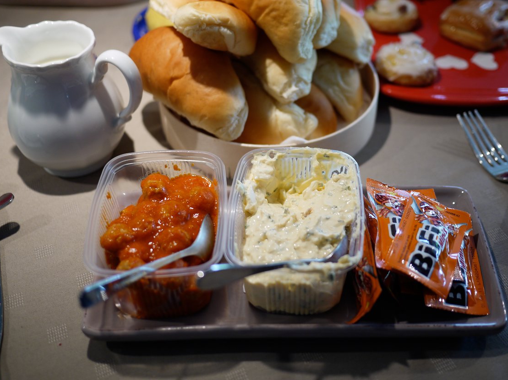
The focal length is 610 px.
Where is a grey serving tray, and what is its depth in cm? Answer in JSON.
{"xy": [328, 323], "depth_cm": 45.8}
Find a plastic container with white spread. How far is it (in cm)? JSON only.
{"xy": [295, 224], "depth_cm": 47.8}
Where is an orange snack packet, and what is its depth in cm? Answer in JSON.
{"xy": [366, 269], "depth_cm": 45.7}
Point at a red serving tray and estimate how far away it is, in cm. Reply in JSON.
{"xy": [454, 81], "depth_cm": 74.2}
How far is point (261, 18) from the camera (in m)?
0.58
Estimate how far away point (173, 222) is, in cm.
48.2
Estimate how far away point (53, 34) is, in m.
0.58
